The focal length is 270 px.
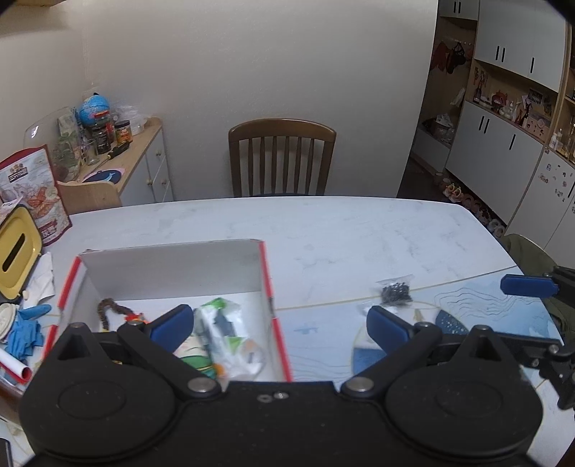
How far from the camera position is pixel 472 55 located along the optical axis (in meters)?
1.628

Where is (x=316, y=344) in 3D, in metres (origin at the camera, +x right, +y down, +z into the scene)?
(0.048, 0.140, 0.359)

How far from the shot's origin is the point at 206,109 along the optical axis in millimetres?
1009

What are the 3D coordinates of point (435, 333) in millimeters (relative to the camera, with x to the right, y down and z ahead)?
(59, 34, 87)

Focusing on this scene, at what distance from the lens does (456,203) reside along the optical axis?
210.6 cm

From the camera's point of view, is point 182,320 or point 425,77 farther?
point 425,77

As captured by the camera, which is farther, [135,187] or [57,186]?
[135,187]

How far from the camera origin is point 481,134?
1.762 m

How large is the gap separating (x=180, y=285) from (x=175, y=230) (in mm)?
176

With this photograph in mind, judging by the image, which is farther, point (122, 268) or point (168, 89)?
point (168, 89)

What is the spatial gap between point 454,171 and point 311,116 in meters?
1.957

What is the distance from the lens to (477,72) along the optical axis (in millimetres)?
1620

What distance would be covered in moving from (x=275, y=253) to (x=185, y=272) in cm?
17.8

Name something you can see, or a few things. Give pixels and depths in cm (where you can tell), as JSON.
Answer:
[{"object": "clear packet", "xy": [222, 330]}, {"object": "red box", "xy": [267, 283], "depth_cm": 30.2}, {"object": "table", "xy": [341, 230], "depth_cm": 55.1}]

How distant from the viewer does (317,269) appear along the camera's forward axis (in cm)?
46.5

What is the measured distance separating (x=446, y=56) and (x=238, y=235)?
10.402ft

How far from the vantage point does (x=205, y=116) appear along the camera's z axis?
3.372 feet

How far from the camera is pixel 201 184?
124.2cm
